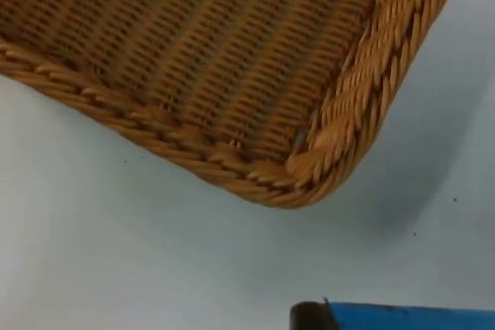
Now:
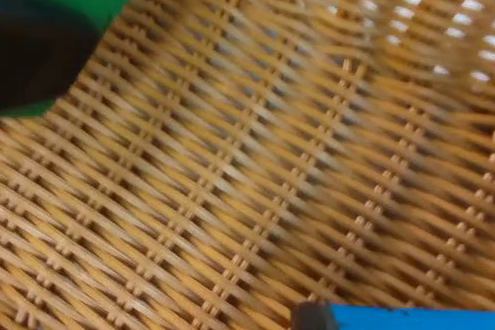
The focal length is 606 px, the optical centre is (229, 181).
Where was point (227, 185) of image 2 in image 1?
[197, 1]
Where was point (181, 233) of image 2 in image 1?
[174, 25]
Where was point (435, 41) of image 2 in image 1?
out of view
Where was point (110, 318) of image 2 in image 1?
[139, 64]
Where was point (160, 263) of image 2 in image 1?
[164, 39]
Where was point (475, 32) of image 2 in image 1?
out of view
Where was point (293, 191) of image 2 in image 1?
[231, 2]
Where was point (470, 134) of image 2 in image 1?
out of view
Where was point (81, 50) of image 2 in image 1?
out of view
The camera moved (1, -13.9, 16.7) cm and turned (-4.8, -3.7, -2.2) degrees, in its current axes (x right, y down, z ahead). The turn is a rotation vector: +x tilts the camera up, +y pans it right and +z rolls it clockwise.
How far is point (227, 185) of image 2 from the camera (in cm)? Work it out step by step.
Match in image 1: (197, 1)
Lens distortion: small
With the camera's turn undone = (197, 1) rotated by (4.8, 3.7, 2.2) degrees = (244, -56)
Parallax in y = -56 - 185 = -241 px
Pixels from centre = -56 - 181 = -237 px
Depth = (focal length * move down - pixels from centre * move ahead) / parallax = (606 * (-13.9) - (-237) * 16.7) / (-241) = (-8423.4 - (-3957.9)) / (-241) = -4465.5 / (-241) = 18.5 cm
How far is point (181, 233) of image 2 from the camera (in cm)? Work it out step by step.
Match in image 1: (174, 25)
Lens distortion: small
With the camera's turn undone = (174, 25) rotated by (4.8, 3.7, 2.2) degrees = (220, -31)
Parallax in y = -31 - 233 = -264 px
Pixels from centre = -31 - 181 = -212 px
Depth = (focal length * move down - pixels from centre * move ahead) / parallax = (606 * (-13.9) - (-212) * 16.7) / (-264) = (-8423.4 - (-3540.4)) / (-264) = -4883 / (-264) = 18.5 cm
